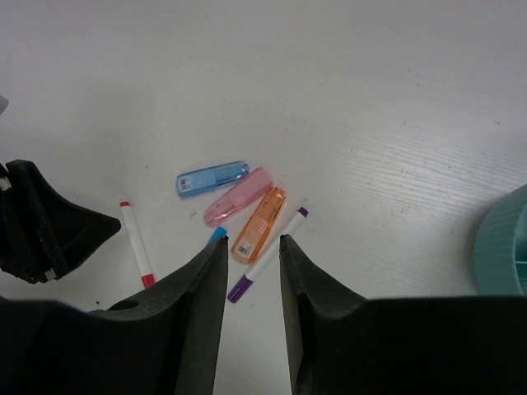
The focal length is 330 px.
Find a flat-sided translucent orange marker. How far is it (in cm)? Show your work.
Pixel: (249, 242)
Edges: (240, 260), (278, 187)
Apparent size = sqrt((278 - 240)^2 + (260 - 187)^2) = 82 px
True size: about 8.6 cm
Distance from the camera = focal length * true size / apparent size = 330 * 8.6 / 82 = 34.6 cm
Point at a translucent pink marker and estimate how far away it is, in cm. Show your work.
Pixel: (255, 184)
Edges: (205, 221), (268, 175)
Apparent size = sqrt((268 - 205)^2 + (221 - 175)^2) = 78 px
True size: about 8.6 cm
Distance from the camera = focal length * true size / apparent size = 330 * 8.6 / 78 = 36.4 cm
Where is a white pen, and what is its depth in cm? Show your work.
Pixel: (264, 259)
Edges: (230, 300), (306, 209)
Apparent size = sqrt((306 - 230)^2 + (300 - 209)^2) = 119 px
True size: about 12.2 cm
Distance from the camera = focal length * true size / apparent size = 330 * 12.2 / 119 = 33.8 cm
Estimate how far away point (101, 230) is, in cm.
31.5
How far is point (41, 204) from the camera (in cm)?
25.2
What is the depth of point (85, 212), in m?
0.293
